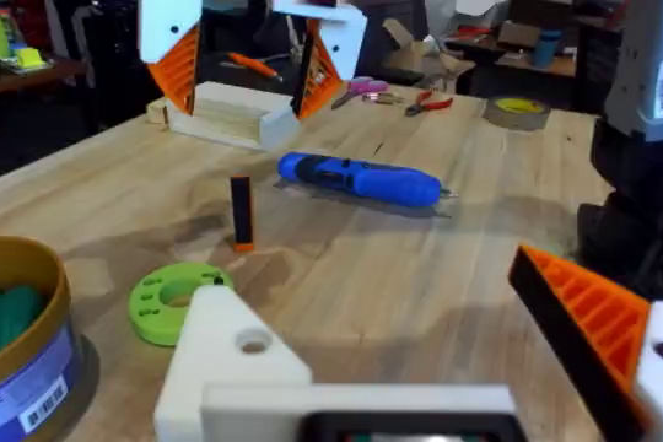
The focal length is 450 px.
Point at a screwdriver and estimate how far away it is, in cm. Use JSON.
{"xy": [403, 186], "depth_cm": 52.2}
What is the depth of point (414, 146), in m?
0.699
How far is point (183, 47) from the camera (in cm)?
34.6
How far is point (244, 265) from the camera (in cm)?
44.8
